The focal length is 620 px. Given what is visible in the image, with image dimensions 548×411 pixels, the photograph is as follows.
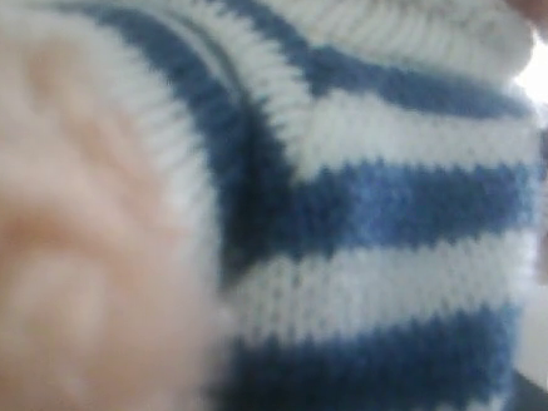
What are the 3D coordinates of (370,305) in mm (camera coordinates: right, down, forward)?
(11, 11, 69)

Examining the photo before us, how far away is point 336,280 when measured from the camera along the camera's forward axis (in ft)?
0.221

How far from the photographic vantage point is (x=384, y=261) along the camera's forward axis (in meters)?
0.069

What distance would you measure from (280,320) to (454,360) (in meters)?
0.021

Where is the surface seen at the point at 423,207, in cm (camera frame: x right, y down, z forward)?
(1.8, 0.0, 7.2)

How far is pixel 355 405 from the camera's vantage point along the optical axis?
0.225ft

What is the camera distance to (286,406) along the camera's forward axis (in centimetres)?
6.9

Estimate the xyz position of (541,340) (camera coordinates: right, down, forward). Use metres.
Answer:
(0.217, 0.109, 0.495)

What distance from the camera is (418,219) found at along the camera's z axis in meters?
0.071

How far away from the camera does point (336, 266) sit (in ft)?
0.221

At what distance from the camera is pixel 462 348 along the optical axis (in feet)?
0.231

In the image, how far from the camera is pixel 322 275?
6.7 cm

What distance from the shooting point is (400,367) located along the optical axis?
0.069 meters
